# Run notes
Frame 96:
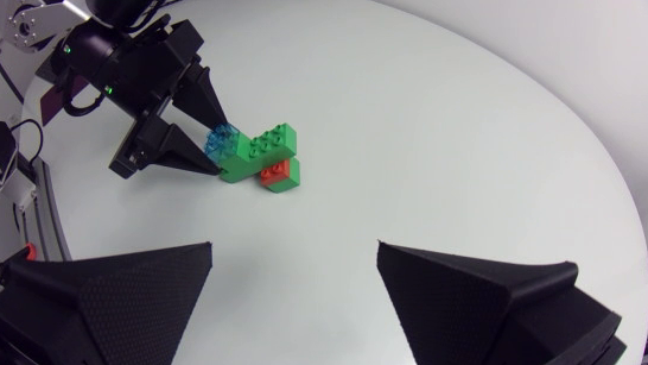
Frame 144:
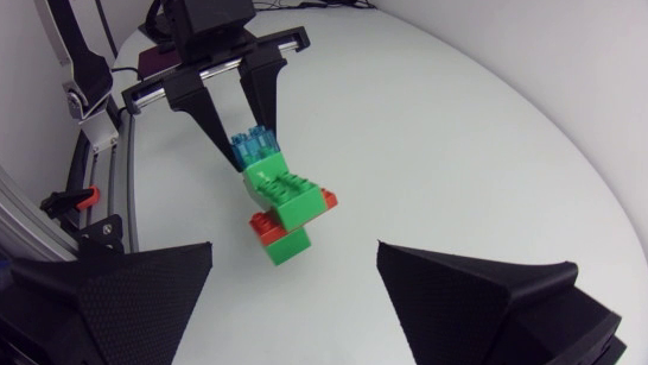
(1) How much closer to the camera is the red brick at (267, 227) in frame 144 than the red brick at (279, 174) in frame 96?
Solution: 9.1 cm
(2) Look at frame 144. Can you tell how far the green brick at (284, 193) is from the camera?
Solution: about 17.3 cm
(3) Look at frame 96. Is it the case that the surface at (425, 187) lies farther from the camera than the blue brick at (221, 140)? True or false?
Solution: true
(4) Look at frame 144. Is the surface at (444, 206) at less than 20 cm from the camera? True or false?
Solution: false
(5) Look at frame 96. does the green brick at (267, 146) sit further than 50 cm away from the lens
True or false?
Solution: false
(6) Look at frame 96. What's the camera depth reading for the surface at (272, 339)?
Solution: about 21.8 cm
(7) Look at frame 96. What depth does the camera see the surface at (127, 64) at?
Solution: about 15.0 cm
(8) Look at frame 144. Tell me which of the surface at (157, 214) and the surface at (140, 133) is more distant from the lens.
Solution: the surface at (140, 133)
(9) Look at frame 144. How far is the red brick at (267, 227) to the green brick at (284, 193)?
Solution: about 2.8 cm
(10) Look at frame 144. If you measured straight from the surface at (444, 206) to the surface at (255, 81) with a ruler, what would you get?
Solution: about 27.4 cm
